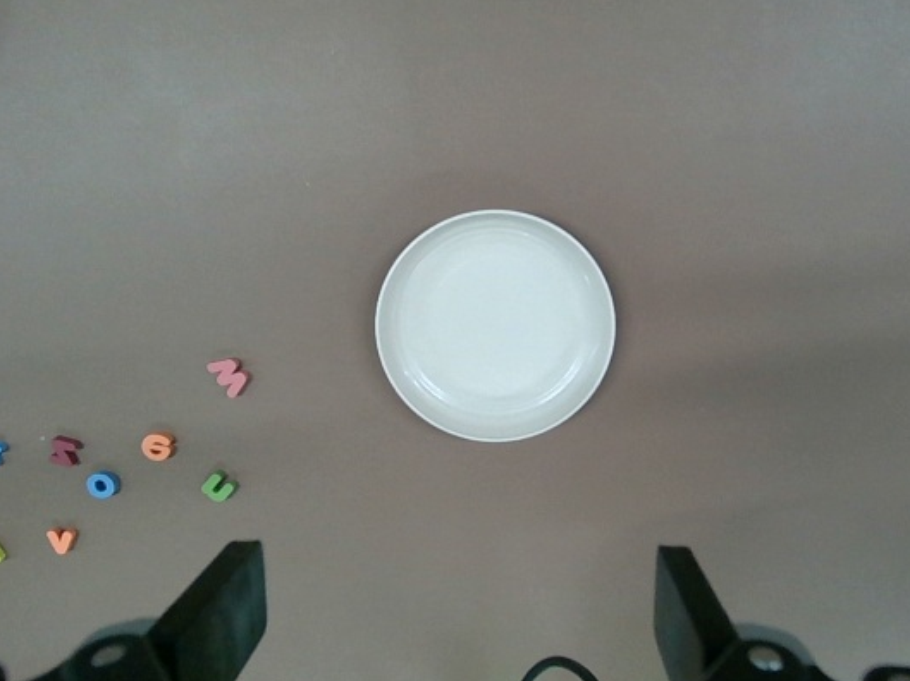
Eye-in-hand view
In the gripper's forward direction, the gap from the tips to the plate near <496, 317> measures 41.1 cm.
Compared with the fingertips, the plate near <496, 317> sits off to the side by 0.3 cm right.
